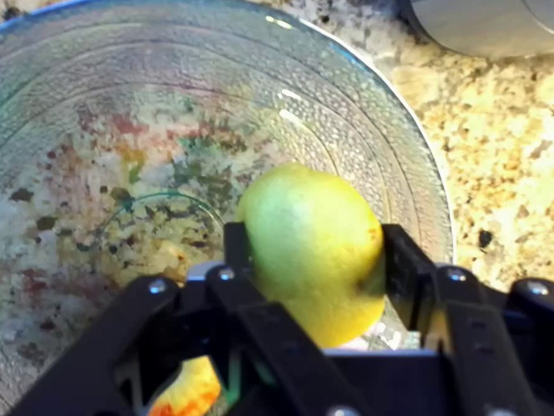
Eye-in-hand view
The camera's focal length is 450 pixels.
**Question:** Out of the greenish sheen at [303, 256] and pixel [230, 46], which one is the farther away?
**Answer:** It would be pixel [230, 46].

**Question:** What's the camera's distance to pixel [486, 382]?
**Answer:** Around 3.2 inches.

**Question:** How far away does pixel [270, 343] sit from the point where this was shot?
**Answer:** That's 3.5 inches.

**Question:** distance camera pixel [144, 284]
**Answer:** About 4.4 inches from the camera.

**Question:** Along the viewing direction, how far away is pixel [155, 250]?
**Answer:** 11.6 inches.

